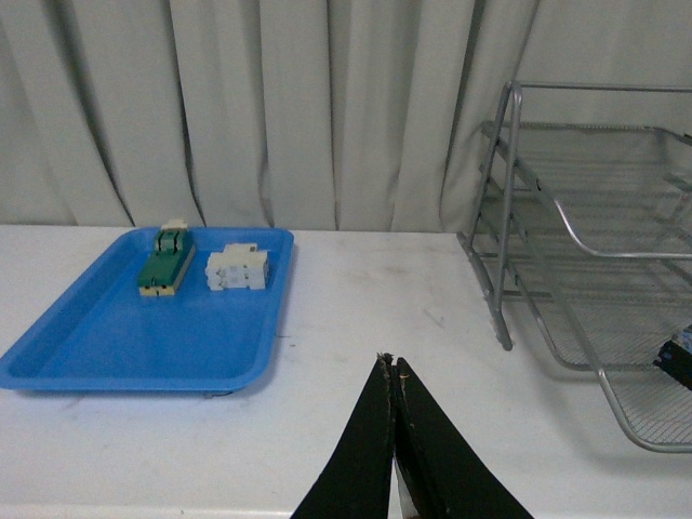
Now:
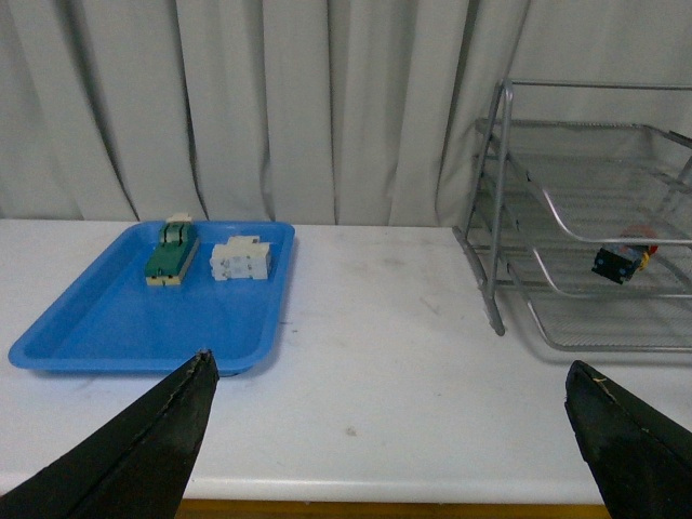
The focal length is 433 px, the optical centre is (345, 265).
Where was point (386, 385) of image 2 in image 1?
hidden
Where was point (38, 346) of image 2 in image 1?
[24, 363]
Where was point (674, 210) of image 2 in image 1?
[687, 217]
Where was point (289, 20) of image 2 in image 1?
[287, 19]
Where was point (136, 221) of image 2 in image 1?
[131, 226]
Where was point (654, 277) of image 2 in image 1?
[671, 289]
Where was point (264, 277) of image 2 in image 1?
[261, 287]
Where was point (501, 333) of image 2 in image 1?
[508, 348]
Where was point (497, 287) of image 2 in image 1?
[504, 297]
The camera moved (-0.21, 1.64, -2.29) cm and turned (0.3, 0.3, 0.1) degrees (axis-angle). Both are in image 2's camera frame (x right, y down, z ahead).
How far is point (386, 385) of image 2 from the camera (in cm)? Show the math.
Same point in image 1: hidden, so can't triangulate
Depth by eye ~ 44.9 cm
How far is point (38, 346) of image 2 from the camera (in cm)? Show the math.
Same point in image 1: (24, 363)
Lens distortion: small
Corrected for the turn = (24, 363) rotated by (-0.3, -0.3, -0.1) degrees = (20, 366)
Parallax in y = 366 - 346 = 20 px
Pixels from centre = 366 - 265 = 101 px
Depth = (focal length * move down - pixels from centre * move ahead) / parallax = (433 * 1.64 - 101 * (-2.29)) / 20 = (710.12 - (-231.29)) / 20 = 941.41 / 20 = 47.1 cm
